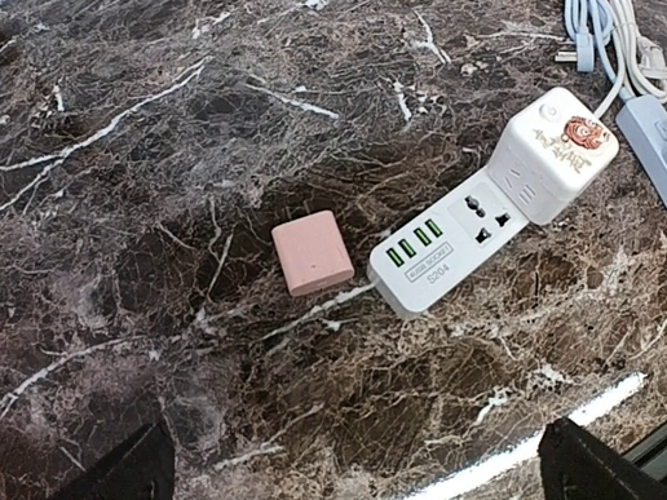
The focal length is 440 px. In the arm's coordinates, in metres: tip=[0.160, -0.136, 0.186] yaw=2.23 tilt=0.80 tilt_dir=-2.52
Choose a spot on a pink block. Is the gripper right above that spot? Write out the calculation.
Pink block: at (309, 246)
Spot straight below the gripper: (350, 412)
Offset right in the picture ≈ -0.024 m
Offset up in the picture ≈ 0.102 m
Picture right, in the arm's axes = (cos(yaw), sin(yaw)) = (cos(2.23), sin(2.23)) = (-0.612, 0.790)
Picture up, in the arm's axes = (-sin(yaw), cos(yaw)) = (-0.790, -0.612)
Move = offset right × picture right + offset up × picture up = -0.024 × (-0.612, 0.790) + 0.102 × (-0.790, -0.612) = (-0.066, -0.081) m
New position = tip + move = (0.160, -0.136) + (-0.066, -0.081) = (0.094, -0.217) m
Distance to move = √((-0.066)² + (-0.081)²) = 0.104 m
Lined up (within 0.02 m)? 0.104 ≥ 0.02, so no
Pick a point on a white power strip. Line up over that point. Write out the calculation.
White power strip: at (454, 237)
Spot straight below the gripper: (350, 412)
Offset right in the picture ≈ 0.066 m
Offset up in the picture ≈ 0.106 m
Picture right, in the arm's axes = (cos(yaw), sin(yaw)) = (cos(2.23), sin(2.23)) = (-0.612, 0.790)
Picture up, in the arm's axes = (-sin(yaw), cos(yaw)) = (-0.790, -0.612)
Move = offset right × picture right + offset up × picture up = 0.066 × (-0.612, 0.790) + 0.106 × (-0.790, -0.612) = (-0.124, -0.013) m
New position = tip + move = (0.160, -0.136) + (-0.124, -0.013) = (0.036, -0.149) m
Distance to move = √((-0.124)² + (-0.013)²) = 0.125 m
Lined up before the move (within 0.02 m)? 0.125 ≥ 0.02, so no
